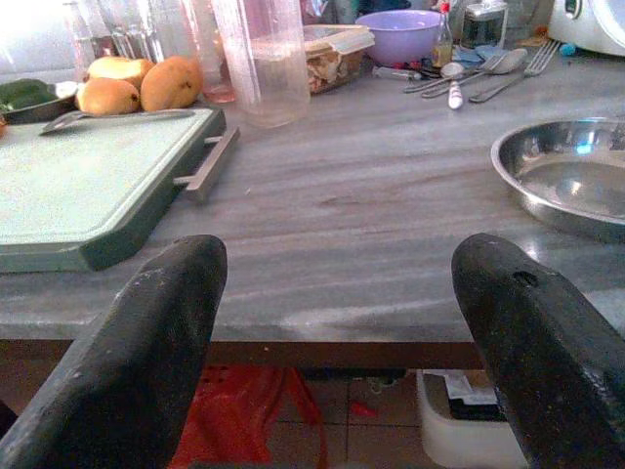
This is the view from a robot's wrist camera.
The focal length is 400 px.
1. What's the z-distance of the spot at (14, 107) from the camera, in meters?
0.530
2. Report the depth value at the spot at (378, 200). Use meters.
0.285
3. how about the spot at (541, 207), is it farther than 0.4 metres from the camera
Nope
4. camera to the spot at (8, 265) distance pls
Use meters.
0.255
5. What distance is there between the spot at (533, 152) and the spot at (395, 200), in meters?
0.112
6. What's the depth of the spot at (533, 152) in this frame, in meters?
0.291
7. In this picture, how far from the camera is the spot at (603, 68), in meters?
0.485
